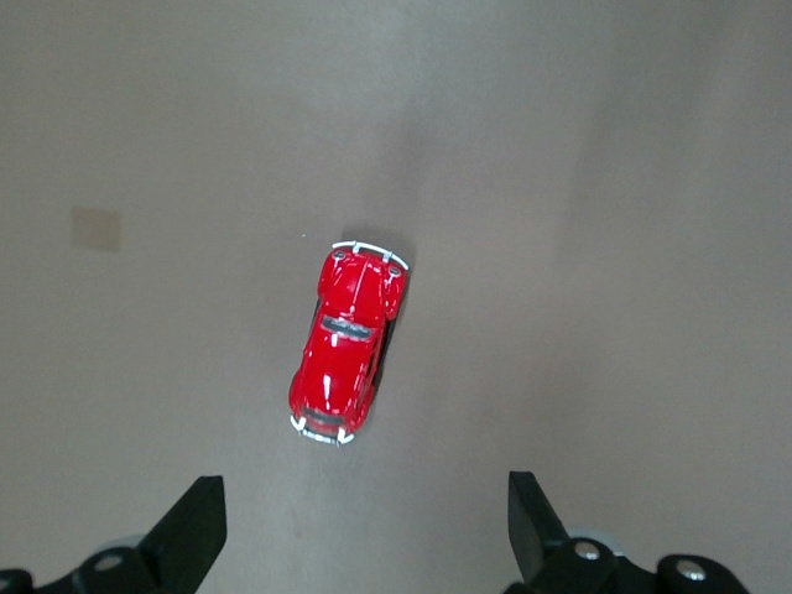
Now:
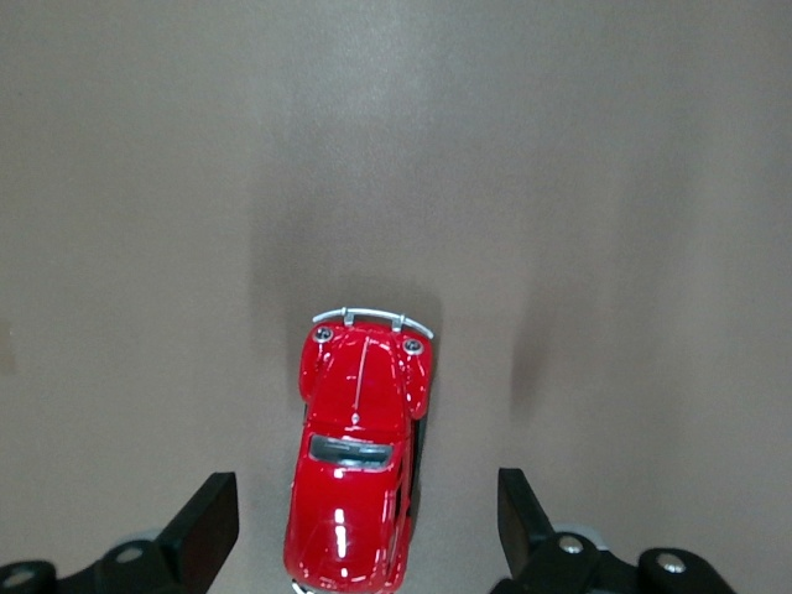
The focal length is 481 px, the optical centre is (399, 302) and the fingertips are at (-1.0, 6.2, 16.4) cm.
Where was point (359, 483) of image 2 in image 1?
[347, 347]
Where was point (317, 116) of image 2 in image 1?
[355, 113]
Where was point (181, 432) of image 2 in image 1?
[230, 309]
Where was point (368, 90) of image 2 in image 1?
[392, 102]
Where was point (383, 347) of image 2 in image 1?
[375, 270]
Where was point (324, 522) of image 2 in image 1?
[321, 370]
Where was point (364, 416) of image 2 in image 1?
[357, 308]
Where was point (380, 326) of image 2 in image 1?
[375, 256]
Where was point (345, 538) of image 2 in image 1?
[333, 383]
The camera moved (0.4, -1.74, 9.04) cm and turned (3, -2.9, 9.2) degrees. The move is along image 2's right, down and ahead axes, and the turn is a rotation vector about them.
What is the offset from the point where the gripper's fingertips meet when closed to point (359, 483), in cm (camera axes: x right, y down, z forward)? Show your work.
Match in image 1: (347, 347)
Lens distortion: small
Without the rotation = (347, 347) rotated by (-3, 2.9, -9.2) degrees = (381, 378)
Parallax in y = 378 − 483 = -105 px
Pixels from centre = 378 − 302 = 76 px
Depth = (focal length × move down − pixels from centre × move ahead) ÷ parallax = (481 × (-1.74) − 76 × 9.04) ÷ (-105) = (-836.94 − 687.04) ÷ (-105) = -1523.98 ÷ (-105) = 14.5 cm
Right of the camera = (x − centre x) × depth ÷ focal length = (359 − 399) × 14.5 ÷ 481 = -1.2 cm
Down from the camera = (y − centre y) × depth ÷ focal length = (483 − 302) × 14.5 ÷ 481 = 5.5 cm
Offset = (right, down, depth) − fingertips = (-1.2, 5.5, 14.5) − (-1.0, 6.2, 16.4) = (-0.2, -0.7, -1.9) cm
Would closing now pinch that exact spot? yes
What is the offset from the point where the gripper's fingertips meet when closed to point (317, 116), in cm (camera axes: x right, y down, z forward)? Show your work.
Match in image 1: (355, 113)
Lens distortion: small
Without the rotation = (355, 113) rotated by (-3, 2.9, -9.2) degrees = (353, 149)
Parallax in x = 353 − 317 = 36 px
Pixels from centre = 353 − 399 = -46 px
Depth = (focal length × move right − pixels from centre × move ahead) ÷ parallax = (481 × 0.4 − (-46) × 9.04) ÷ 36 = (192.4 − (-415.84)) ÷ 36 = 608.24 ÷ 36 = 16.9 cm
Right of the camera = (x − centre x) × depth ÷ focal length = (317 − 399) × 16.9 ÷ 481 = -2.9 cm
Down from the camera = (y − centre y) × depth ÷ focal length = (116 − 302) × 16.9 ÷ 481 = -6.5 cm
Offset = (right, down, depth) − fingertips = (-2.9, -6.5, 16.9) − (-1.0, 6.2, 16.4) = (-1.9, -12.7, 0.5) cm
Would closing now pinch that exact spot? no
